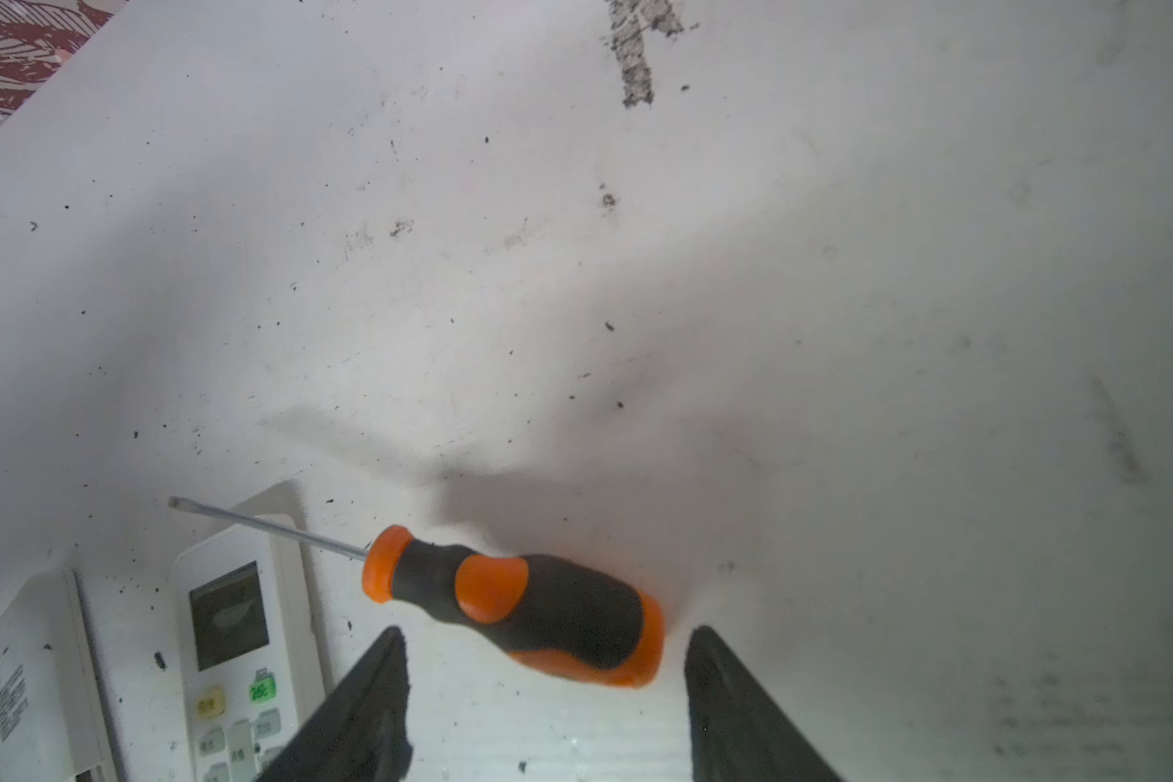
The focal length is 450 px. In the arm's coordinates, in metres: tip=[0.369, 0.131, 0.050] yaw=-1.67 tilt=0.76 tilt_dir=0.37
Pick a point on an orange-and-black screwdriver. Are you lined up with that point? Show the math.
Orange-and-black screwdriver: at (535, 607)
Going straight down, the gripper lands at: (568, 628)
Gap right in the picture ≈ -0.008 m
Gap up in the picture ≈ 0.004 m
Picture right, in the arm's axes = (cos(yaw), sin(yaw)) = (cos(-1.67), sin(-1.67)) = (-0.099, -0.995)
Picture up, in the arm's axes = (-sin(yaw), cos(yaw)) = (0.995, -0.099)
Move = gap right * picture right + gap up * picture up = -0.008 * (-0.099, -0.995) + 0.004 * (0.995, -0.099) = (0.005, 0.008) m
New position = tip + move = (0.369, 0.131) + (0.005, 0.008) = (0.374, 0.139) m
Distance to move = sqrt(0.005^2 + 0.008^2) = 0.009 m
Lined up (within 0.02 m)? 0.009 < 0.02, so yes
